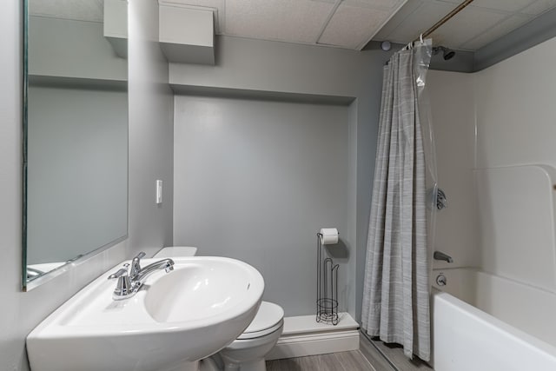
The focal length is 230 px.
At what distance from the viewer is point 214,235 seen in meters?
1.83

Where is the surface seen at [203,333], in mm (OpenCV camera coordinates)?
(-169, 337, 533)

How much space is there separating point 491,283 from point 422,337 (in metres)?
0.88

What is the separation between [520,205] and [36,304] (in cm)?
256

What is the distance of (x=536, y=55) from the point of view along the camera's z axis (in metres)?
1.62

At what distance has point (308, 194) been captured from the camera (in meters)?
1.95

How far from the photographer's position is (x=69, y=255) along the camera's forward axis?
0.64 m

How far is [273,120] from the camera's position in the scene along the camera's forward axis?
6.25 ft

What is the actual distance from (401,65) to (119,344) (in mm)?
1924

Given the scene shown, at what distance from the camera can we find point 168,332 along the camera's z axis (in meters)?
0.51

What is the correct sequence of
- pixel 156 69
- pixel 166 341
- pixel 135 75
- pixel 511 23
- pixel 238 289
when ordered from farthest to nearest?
pixel 511 23, pixel 156 69, pixel 135 75, pixel 238 289, pixel 166 341

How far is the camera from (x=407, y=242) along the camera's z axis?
56.2 inches

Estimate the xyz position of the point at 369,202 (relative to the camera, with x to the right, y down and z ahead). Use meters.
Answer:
(0.72, 0.13, 1.84)

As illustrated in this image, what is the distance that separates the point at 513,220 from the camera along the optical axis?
5.64 feet

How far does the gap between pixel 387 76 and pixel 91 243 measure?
1.93m

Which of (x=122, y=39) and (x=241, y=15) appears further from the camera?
(x=241, y=15)

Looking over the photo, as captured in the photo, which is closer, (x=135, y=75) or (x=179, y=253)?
(x=135, y=75)

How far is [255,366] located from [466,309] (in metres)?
1.18

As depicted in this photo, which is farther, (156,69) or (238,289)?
(156,69)

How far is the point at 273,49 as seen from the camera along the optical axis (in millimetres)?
1741

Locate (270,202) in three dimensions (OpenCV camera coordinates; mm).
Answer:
(-60, 134, 1893)

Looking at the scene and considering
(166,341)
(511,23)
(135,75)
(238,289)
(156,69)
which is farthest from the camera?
(511,23)

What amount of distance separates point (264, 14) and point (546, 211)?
2230 millimetres
